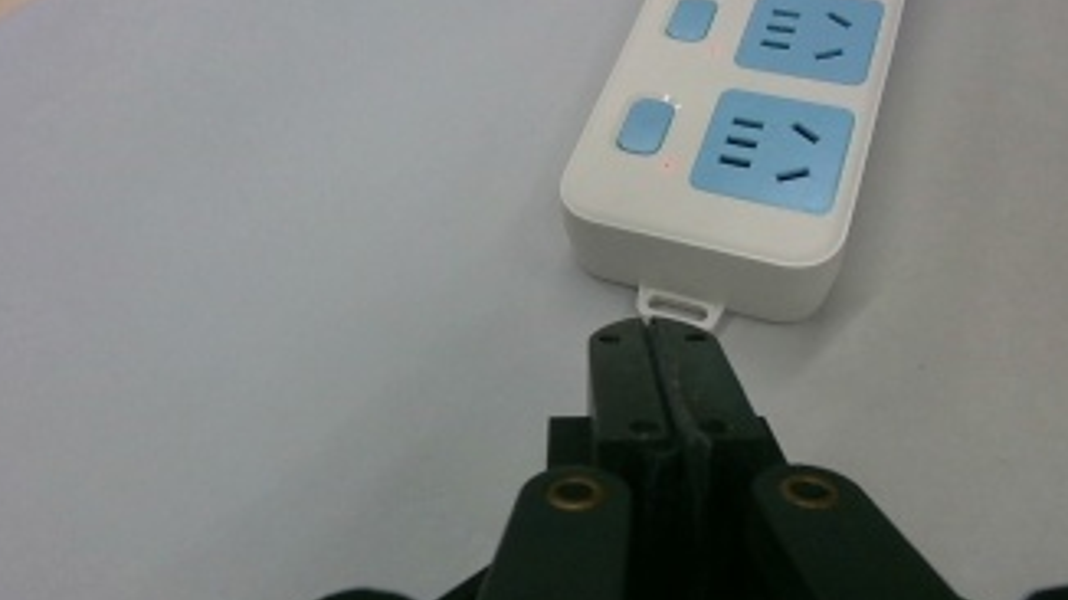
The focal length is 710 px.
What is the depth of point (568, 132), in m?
0.227
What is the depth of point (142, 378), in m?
0.202
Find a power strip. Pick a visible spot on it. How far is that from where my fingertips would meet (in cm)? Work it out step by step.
Where the fingertips would meet: pixel (650, 375), depth ≈ 11.4 cm
Power strip: pixel (719, 159), depth ≈ 17.7 cm
Ahead = object depth - fingertip depth = 17.7 - 11.4 = 6.3 cm
Right of the fingertips ≈ 2.3 cm
Down from the fingertips ≈ -5.0 cm
Distance = √(ahead² + right² + down²) = √(6.3² + 2.3² + (-5.0)²) = 8.4 cm
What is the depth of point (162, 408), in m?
0.197
